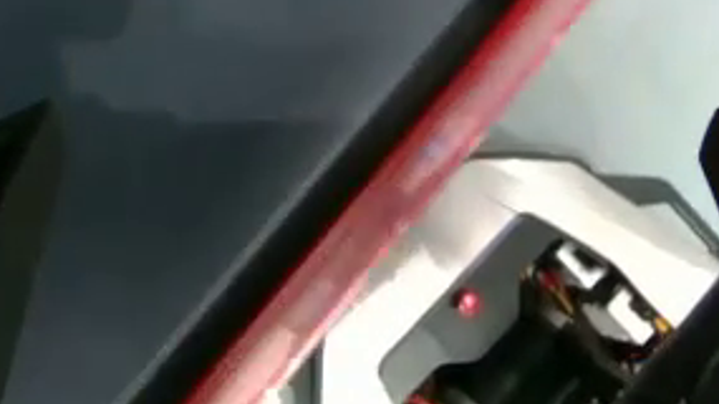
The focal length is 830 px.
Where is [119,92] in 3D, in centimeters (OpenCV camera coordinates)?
(-5.3, -2.4, 17.9)

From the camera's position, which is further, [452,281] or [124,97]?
[452,281]

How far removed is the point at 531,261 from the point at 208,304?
33.84 inches

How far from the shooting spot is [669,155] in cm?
129.1

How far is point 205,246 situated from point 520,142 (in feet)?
3.561

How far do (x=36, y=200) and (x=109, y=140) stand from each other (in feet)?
0.222

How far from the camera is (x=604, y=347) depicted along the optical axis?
1016 mm

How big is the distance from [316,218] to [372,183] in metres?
0.016

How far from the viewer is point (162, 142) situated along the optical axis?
18.1cm

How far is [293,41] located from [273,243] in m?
0.046

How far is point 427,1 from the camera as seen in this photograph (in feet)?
0.637

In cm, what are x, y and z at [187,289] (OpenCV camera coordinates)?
(-3.8, 1.9, 18.0)

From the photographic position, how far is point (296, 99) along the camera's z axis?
18.7cm

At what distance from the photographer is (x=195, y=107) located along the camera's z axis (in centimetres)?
18.2

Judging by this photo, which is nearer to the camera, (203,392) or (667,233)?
(203,392)

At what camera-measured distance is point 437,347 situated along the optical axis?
3.202ft

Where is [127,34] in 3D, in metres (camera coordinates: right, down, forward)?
(-0.052, -0.037, 0.180)

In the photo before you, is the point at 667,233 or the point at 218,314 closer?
the point at 218,314

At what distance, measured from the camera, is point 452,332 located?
3.220 feet

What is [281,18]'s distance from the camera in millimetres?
187
